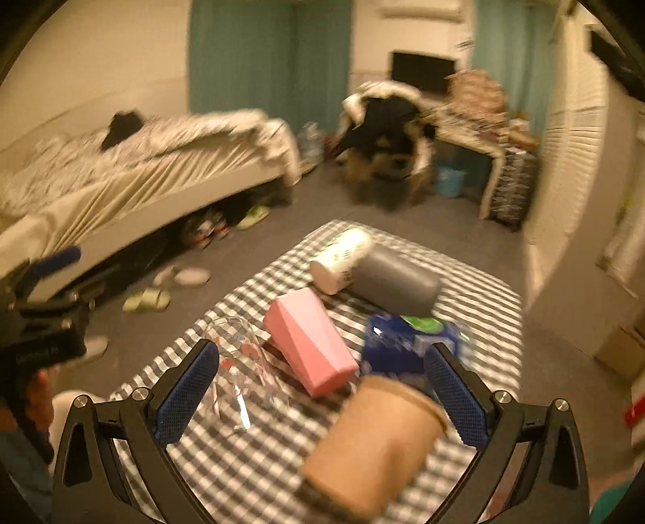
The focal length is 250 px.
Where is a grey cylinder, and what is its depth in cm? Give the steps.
Position in the image: (395, 284)
Opposite edges: (383, 309), (409, 261)
Apparent span = sqrt((409 - 383)^2 + (309 - 261)^2) = 55 px
Actual span ≈ 6.7 cm
Distance from the camera = focal length * actual span / apparent span = 250 * 6.7 / 55 = 30.5 cm
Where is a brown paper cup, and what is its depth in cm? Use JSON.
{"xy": [383, 433], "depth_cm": 13.4}
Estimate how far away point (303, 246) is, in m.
0.422
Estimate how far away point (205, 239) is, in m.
1.284
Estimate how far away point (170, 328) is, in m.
0.861
